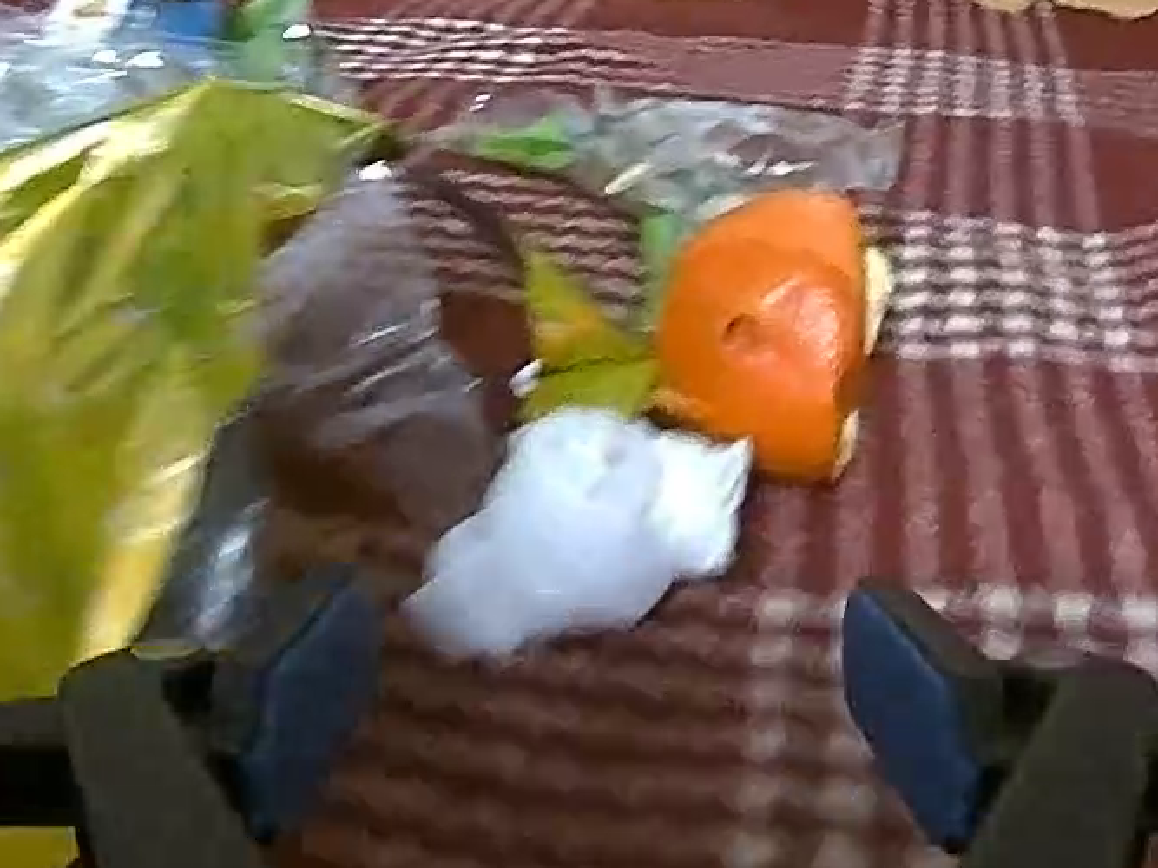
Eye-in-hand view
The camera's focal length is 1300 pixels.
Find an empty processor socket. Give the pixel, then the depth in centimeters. Not visible.
Before the grasp: does the white tissue wad seen at x=585, y=539 fit within a 3 cm grip aperture? True or false? False.
How far back from the lens is the orange peel seen at x=768, y=339? A rough figure will do. 24 cm.
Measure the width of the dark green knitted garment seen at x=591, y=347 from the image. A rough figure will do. Not in view.
